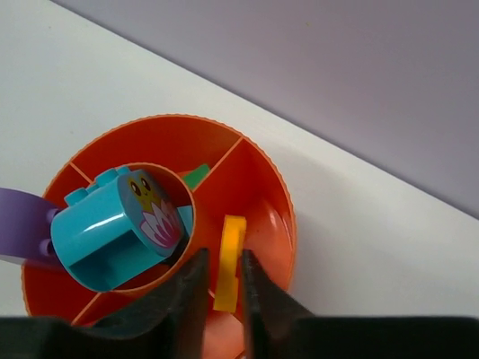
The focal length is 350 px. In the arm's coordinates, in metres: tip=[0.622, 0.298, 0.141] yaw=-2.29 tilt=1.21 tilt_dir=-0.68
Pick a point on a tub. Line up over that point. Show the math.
Tub: pixel (276, 184)
Spot straight below the gripper: (224, 257)
Offset right in the picture ≈ 0.022 m
Offset up in the picture ≈ 0.047 m
Picture right, in the arm's axes = (cos(yaw), sin(yaw)) = (cos(-2.29), sin(-2.29)) = (-0.659, -0.752)
Picture up, in the arm's axes = (-sin(yaw), cos(yaw)) = (0.752, -0.659)
Move = offset right · picture right + offset up · picture up = 0.022 · (-0.659, -0.752) + 0.047 · (0.752, -0.659) = (0.021, -0.048) m
Target = tip + move = (0.622, 0.298) + (0.021, -0.048) = (0.643, 0.250) m
Length of the move = √(0.021² + (-0.048)²) = 0.052 m
Lined up already (within 0.02 m)? 0.052 ≥ 0.02, so no
